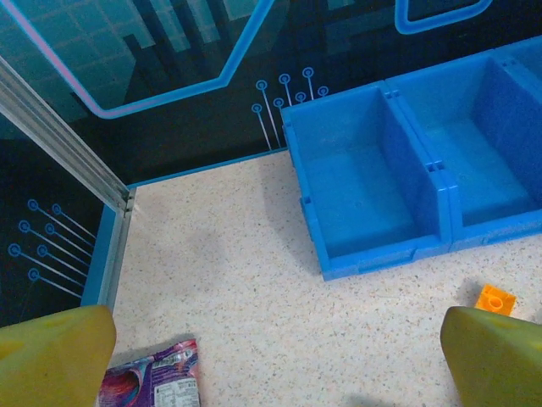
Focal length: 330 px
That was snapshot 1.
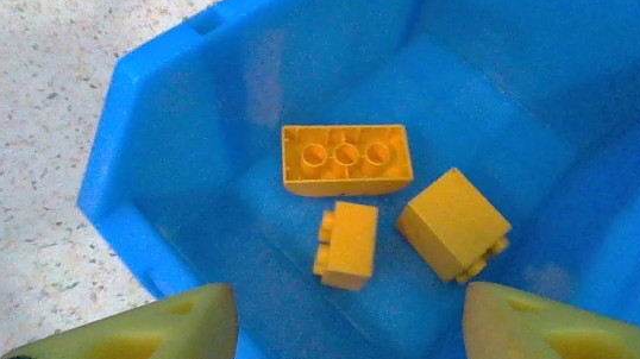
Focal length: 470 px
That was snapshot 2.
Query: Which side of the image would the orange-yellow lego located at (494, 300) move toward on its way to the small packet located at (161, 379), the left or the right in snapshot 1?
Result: left
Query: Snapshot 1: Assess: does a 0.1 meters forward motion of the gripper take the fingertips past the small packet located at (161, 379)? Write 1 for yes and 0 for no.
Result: 0
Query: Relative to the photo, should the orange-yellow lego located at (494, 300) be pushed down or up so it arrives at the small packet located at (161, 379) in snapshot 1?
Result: down
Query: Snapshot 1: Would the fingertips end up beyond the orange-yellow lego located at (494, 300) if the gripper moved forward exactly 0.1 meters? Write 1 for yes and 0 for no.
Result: 0
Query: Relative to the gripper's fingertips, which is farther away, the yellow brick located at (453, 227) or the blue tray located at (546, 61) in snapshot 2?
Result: the blue tray
